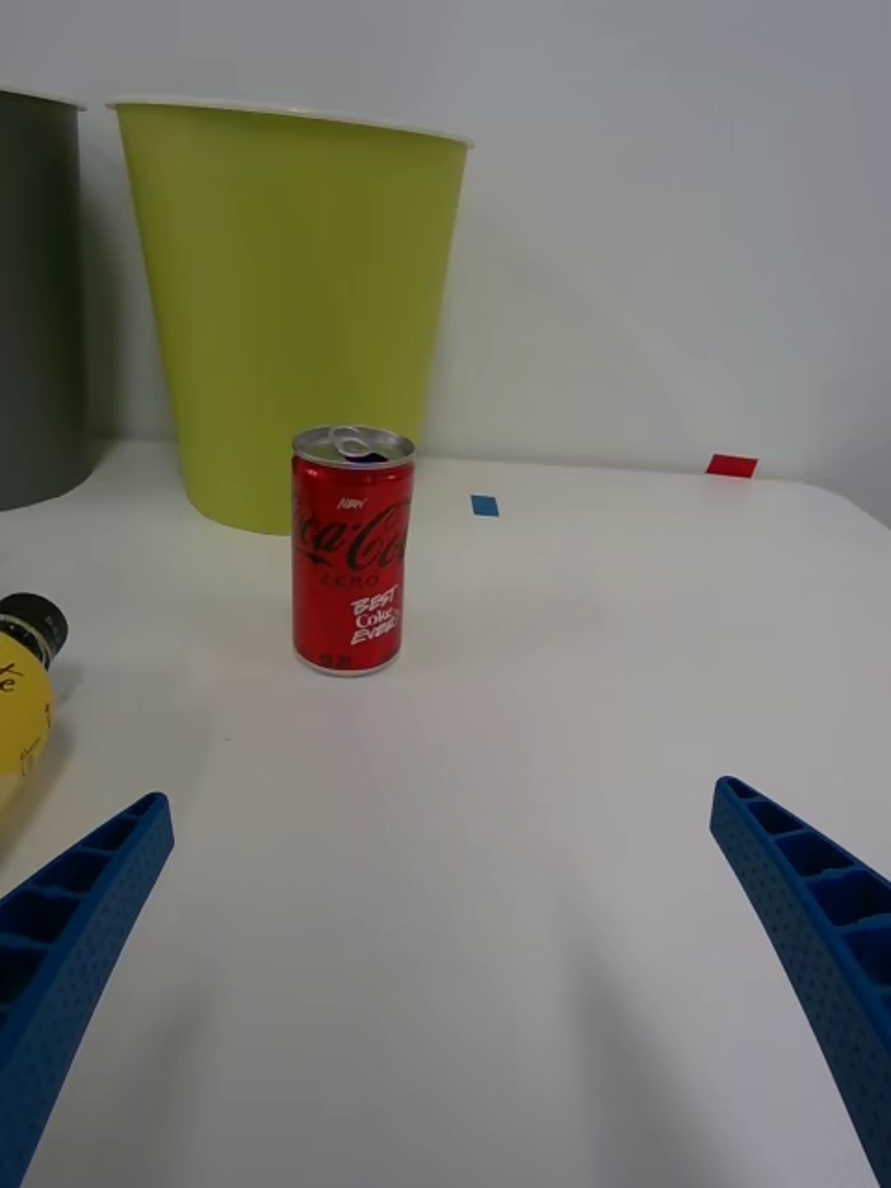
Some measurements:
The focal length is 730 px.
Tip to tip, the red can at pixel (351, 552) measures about 4.4 inches.
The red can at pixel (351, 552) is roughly 1.9 inches across.
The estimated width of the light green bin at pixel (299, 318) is 6.7 inches.
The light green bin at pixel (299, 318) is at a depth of 15.5 inches.
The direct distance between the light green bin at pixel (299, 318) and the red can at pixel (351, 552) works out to 6.5 inches.
